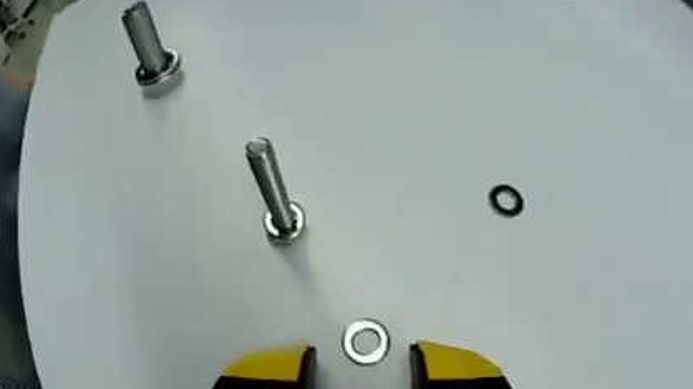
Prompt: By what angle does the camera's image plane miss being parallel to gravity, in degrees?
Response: Roughly 58 deg

